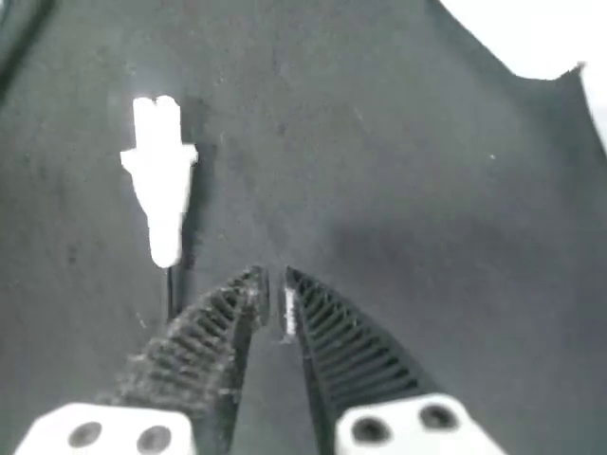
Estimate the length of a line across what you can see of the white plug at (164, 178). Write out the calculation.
Real size: about 2.0 cm
Edge pixels: (134, 189), (190, 170)
Size in the image = sqrt((190 - 134)^2 + (189 - 170)^2) = 59 px
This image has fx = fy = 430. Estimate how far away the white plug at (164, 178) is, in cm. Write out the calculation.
Depth = focal length * real size / size in the image = 430 * 2.0 / 59 = 14.6 cm
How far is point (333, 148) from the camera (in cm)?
14.3
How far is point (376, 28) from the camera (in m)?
0.132
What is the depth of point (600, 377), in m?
0.167
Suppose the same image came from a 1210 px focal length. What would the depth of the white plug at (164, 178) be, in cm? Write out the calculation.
Depth = focal length * real size / size in the image = 1210 * 2.0 / 59 = 41.0 cm
